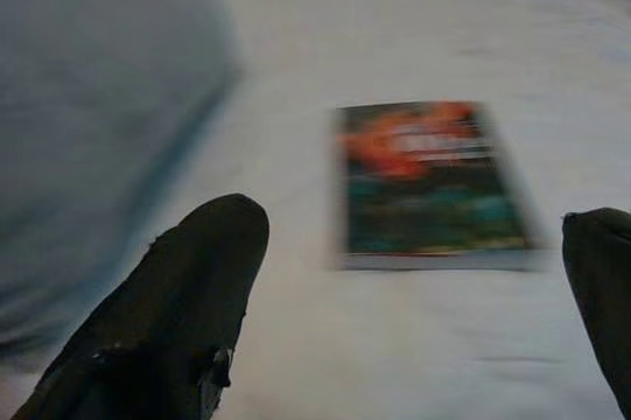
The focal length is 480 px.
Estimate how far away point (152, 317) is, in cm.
6.2
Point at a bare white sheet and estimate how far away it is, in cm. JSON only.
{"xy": [444, 368], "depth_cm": 28.7}
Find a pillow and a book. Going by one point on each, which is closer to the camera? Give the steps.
Pillow: pixel (114, 64), depth ≈ 31.5 cm
Book: pixel (432, 198), depth ≈ 36.6 cm
Depths: 31.5 < 36.6
Closer: pillow
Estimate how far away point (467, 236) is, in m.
0.335
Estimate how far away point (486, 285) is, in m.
0.322
